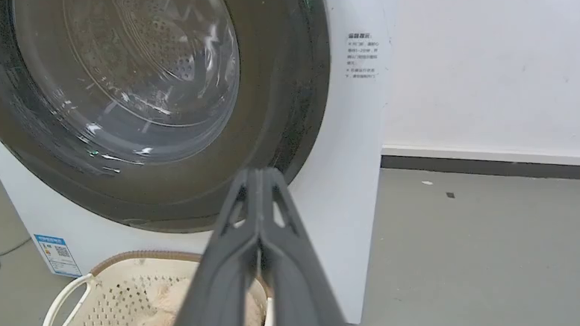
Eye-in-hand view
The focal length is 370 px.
please estimate depth for the spot at (295, 76)
Use a full sentence.
Answer:
By my estimate, the spot at (295, 76) is 35.8 centimeters from the camera.
Does the spot at (365, 258) lie farther from the camera than the spot at (326, 23)?
Answer:
yep
20 centimeters: is the spot at (249, 16) farther than that from the camera?
Answer:
yep
What's the camera depth reading for the spot at (24, 189)? Use a full sentence.
Answer:
The spot at (24, 189) appears at a camera distance of 57.4 centimeters.
